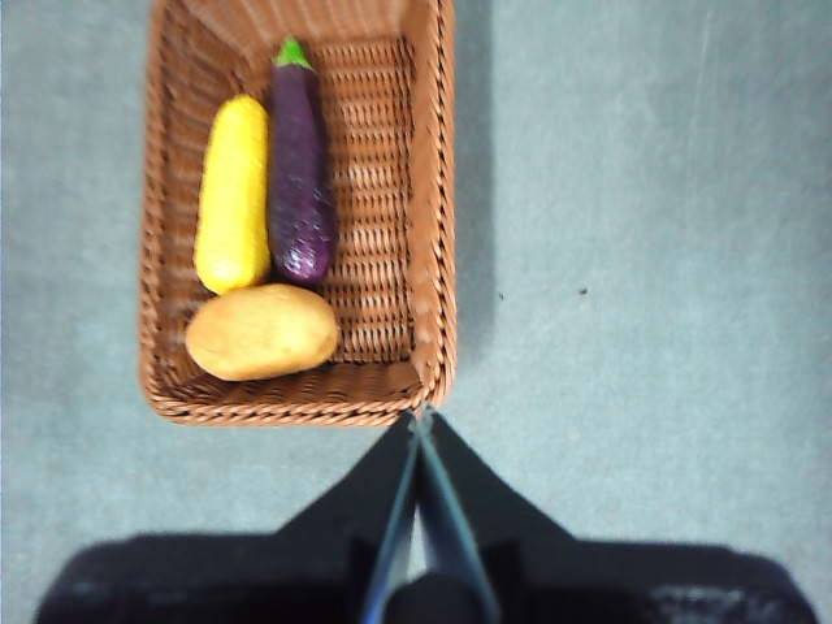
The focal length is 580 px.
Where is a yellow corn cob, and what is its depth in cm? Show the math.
Position in the image: (234, 196)
Endpoints: (232, 98), (232, 290)
Size in pixels = 290 − 98 = 192 px
Actual size ≈ 12.7 cm
Distance = focal length × actual size / size in pixels = 580 × 12.7 / 192 = 38.4 cm
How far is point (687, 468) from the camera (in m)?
0.363
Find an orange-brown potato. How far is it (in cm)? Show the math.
Position in the image: (264, 332)
Endpoints: (184, 344), (336, 320)
Size in pixels = √((336 − 184)² + (344 − 320)²) = 154 px
Actual size ≈ 8.7 cm
Distance = focal length × actual size / size in pixels = 580 × 8.7 / 154 = 32.8 cm
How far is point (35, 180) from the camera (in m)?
0.445
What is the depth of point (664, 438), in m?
0.366
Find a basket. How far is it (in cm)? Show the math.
Position in the image: (429, 196)
Endpoints: (142, 213), (453, 213)
Size in pixels = 453 − 142 = 311 px
Actual size ≈ 18.9 cm
Distance = focal length × actual size / size in pixels = 580 × 18.9 / 311 = 35.2 cm
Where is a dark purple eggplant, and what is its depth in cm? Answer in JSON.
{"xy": [302, 164], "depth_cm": 36.8}
